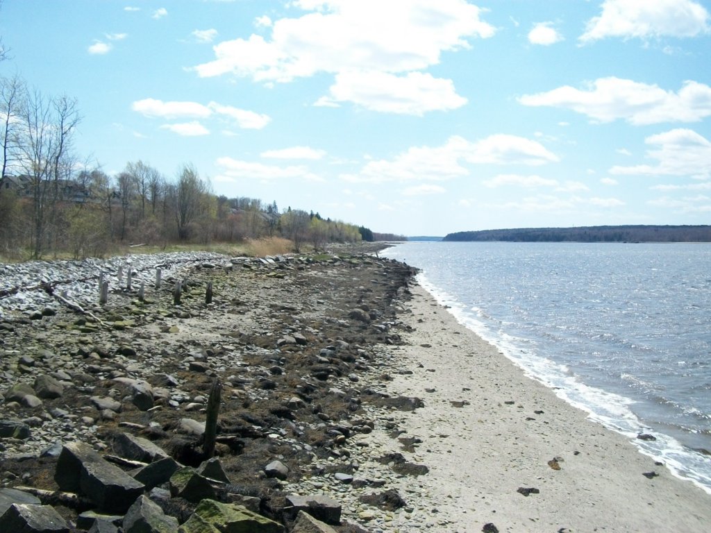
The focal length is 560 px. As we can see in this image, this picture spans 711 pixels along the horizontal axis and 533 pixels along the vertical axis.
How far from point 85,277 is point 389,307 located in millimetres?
14343

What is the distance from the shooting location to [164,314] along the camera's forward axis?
18.2m

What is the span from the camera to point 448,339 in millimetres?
21594

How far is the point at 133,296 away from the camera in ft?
67.7

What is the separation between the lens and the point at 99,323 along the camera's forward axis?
50.1 feet

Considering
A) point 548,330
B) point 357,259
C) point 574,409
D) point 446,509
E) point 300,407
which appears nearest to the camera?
point 446,509

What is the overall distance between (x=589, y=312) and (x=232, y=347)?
25.3 metres

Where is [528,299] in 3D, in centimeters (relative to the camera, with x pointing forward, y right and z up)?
(3981, 1240, -236)

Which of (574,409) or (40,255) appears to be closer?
(574,409)

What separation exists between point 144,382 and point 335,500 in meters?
4.98

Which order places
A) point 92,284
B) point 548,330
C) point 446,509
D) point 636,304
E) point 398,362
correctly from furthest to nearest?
point 636,304 → point 548,330 → point 92,284 → point 398,362 → point 446,509

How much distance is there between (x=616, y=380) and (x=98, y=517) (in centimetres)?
1544

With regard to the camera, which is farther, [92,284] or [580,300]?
[580,300]

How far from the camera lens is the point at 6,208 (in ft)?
110

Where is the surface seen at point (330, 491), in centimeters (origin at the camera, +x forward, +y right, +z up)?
(757, -34, -306)

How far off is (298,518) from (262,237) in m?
60.7

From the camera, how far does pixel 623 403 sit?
47.3ft

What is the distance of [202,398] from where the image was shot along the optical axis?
406 inches

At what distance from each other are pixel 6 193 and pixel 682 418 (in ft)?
122

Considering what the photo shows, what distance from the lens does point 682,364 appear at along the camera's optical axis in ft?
63.6

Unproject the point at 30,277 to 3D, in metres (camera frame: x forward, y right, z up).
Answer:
(20.83, -12.18, -0.40)

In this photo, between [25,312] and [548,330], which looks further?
[548,330]

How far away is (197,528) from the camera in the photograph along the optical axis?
5375 millimetres
